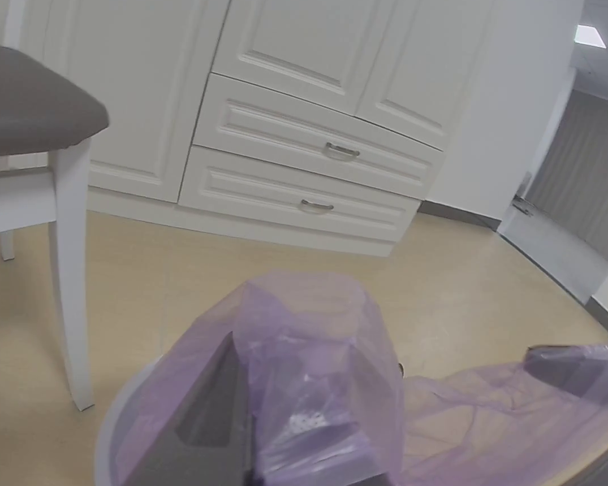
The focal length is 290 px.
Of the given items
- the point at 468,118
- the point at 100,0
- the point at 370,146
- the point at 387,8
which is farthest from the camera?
the point at 468,118

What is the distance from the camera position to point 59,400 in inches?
13.00

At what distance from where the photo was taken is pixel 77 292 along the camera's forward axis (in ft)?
0.746

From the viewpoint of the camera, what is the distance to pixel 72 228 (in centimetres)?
18.8

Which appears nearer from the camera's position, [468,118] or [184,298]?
[184,298]

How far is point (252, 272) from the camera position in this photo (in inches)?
31.09

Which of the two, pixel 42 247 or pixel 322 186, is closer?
pixel 42 247

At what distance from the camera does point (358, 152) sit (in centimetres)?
80.9

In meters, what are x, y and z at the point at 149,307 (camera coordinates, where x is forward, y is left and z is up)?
(0.554, 0.310, -0.144)

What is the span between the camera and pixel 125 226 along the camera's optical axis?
0.708 m

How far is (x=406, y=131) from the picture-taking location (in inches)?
32.90

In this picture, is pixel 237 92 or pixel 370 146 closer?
pixel 237 92

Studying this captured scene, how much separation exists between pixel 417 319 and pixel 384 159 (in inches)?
19.54

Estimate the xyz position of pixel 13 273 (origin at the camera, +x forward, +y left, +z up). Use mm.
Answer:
(424, 579, -96)

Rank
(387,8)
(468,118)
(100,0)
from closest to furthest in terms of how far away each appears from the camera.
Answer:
(100,0) → (387,8) → (468,118)

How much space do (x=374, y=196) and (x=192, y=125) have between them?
1.971 ft

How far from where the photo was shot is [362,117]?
0.763 m

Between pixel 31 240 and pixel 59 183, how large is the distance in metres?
0.572

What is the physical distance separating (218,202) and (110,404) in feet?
1.838

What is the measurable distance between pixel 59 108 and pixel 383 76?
78.7 cm

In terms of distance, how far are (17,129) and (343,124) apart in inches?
29.43

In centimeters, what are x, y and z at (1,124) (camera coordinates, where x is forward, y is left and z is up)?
(9.2, 15.4, 5.4)

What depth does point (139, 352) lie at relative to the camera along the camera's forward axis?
1.537 ft
